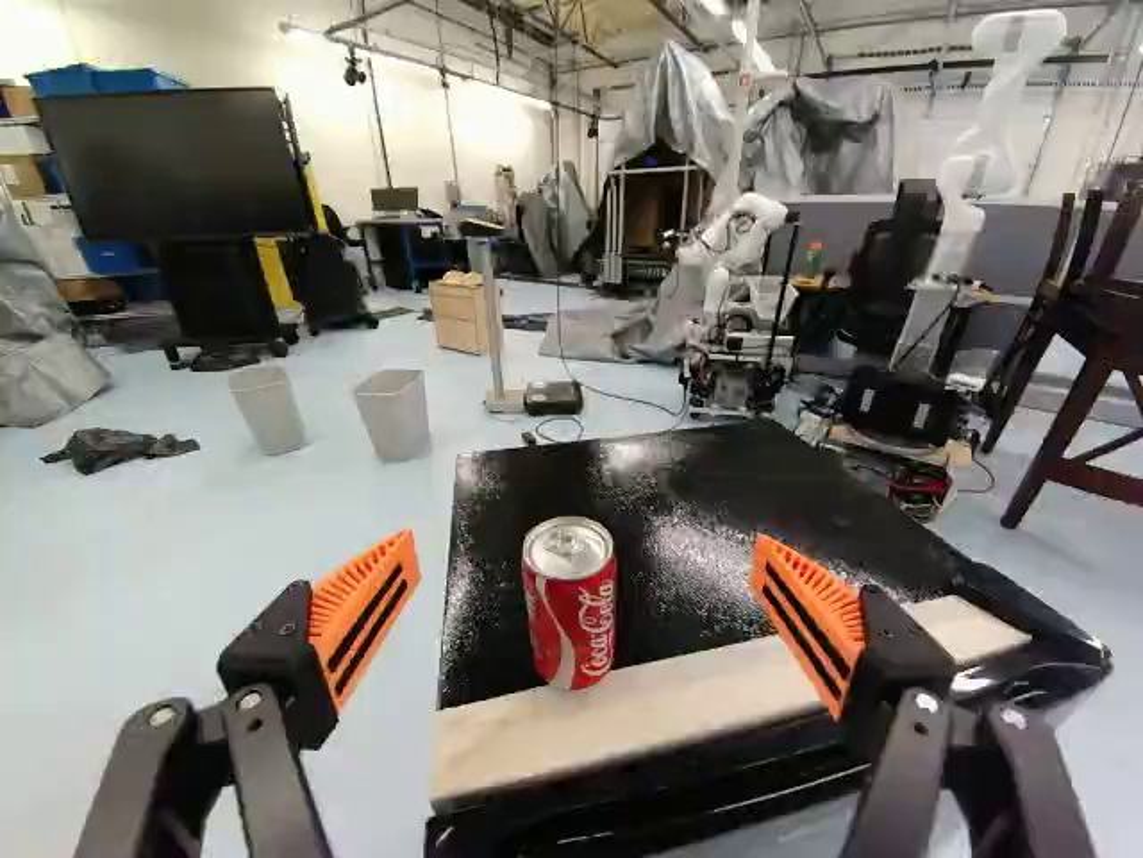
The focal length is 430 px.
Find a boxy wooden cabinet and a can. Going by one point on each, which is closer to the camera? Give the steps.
Boxy wooden cabinet: pixel (458, 319), depth: about 355.1 cm
Can: pixel (572, 605), depth: about 24.9 cm
Comparison: 24.9 < 355.1
Answer: can
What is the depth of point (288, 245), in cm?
403.2
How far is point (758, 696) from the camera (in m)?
0.284
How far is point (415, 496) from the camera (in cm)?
186.9
